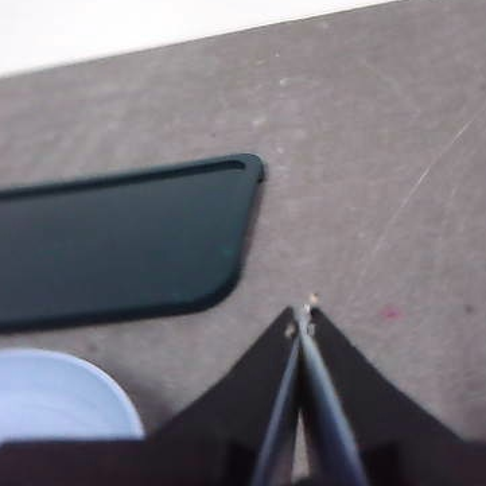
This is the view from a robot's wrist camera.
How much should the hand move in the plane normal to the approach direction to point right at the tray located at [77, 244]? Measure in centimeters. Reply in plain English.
In the end effector's frame, pointing the fingers straight at the tray located at [77, 244] calls for a shift of 15 cm to the left and 10 cm down.
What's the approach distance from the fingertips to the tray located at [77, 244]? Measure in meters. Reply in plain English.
To be level with the tray located at [77, 244], the gripper must still advance 0.27 m.
